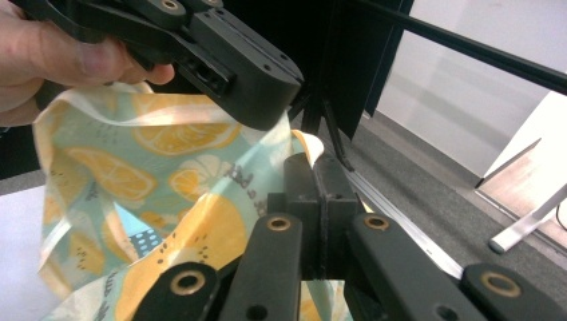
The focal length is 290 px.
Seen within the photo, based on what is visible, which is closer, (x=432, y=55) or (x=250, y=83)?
(x=250, y=83)

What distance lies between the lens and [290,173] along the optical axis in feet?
0.312

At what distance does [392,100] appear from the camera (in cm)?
182.6

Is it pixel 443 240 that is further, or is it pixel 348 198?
pixel 443 240

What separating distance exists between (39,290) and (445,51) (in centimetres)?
172.6

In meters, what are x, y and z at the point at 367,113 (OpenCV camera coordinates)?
(0.580, -0.324, 2.004)

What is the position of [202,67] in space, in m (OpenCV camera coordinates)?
(-0.029, -0.033, 0.103)

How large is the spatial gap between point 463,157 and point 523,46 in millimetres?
621

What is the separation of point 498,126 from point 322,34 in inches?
37.24

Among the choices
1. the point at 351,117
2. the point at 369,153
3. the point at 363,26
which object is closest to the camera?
the point at 363,26

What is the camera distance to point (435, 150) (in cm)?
168.7

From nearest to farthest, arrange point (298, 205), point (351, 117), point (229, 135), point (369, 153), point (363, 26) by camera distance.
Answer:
1. point (298, 205)
2. point (229, 135)
3. point (363, 26)
4. point (351, 117)
5. point (369, 153)

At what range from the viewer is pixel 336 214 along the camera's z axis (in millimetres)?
78

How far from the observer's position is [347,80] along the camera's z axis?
144.8cm

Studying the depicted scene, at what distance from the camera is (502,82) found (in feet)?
4.269

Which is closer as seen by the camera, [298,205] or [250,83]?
[298,205]

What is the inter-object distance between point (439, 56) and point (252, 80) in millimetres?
1693

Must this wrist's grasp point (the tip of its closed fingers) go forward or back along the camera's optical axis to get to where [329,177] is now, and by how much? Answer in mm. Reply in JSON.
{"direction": "back", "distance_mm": 22}

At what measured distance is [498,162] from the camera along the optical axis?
1507 mm

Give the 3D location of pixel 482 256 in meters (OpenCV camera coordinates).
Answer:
(0.859, 0.415, 1.244)

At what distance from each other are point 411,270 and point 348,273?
0.079 feet

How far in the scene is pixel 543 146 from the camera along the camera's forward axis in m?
1.796

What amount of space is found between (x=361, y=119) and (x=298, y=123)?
441mm

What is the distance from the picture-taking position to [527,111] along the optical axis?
4.156 feet

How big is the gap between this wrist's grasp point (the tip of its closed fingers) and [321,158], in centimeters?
1.0

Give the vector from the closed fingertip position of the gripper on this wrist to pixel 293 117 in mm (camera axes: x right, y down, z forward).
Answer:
(48, -238, 1454)

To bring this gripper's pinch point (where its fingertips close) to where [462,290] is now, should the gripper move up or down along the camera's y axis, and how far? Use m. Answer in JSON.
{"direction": "down", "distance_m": 0.019}
